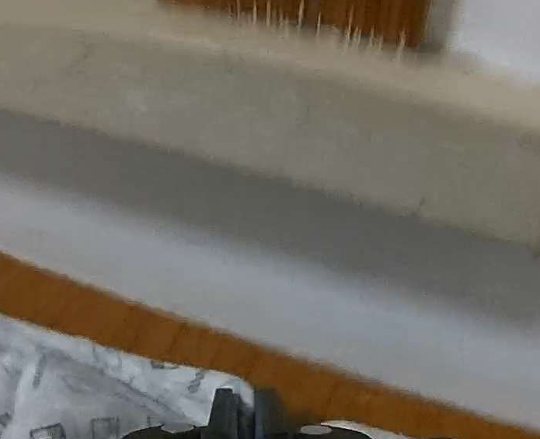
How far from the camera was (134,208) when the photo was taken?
194 mm

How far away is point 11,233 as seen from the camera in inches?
8.57

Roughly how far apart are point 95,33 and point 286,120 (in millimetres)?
49

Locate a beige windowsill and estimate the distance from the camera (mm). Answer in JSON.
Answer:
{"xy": [155, 86], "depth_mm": 128}

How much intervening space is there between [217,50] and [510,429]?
147 mm

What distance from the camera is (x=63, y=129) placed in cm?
18.8

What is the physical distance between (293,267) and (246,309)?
2.5 cm

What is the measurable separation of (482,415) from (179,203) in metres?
0.122

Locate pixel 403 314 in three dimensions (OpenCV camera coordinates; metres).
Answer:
(0.042, 0.029, 0.180)

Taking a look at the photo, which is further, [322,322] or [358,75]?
[322,322]

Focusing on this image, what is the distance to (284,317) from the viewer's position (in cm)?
19.4

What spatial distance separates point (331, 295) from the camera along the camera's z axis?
0.606 feet

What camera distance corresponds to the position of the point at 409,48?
0.135 meters

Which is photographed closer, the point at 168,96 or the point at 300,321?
the point at 168,96

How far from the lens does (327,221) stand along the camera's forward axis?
173 mm

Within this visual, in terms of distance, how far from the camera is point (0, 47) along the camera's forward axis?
0.441ft

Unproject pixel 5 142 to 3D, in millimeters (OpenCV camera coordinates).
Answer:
(-97, -30, 199)
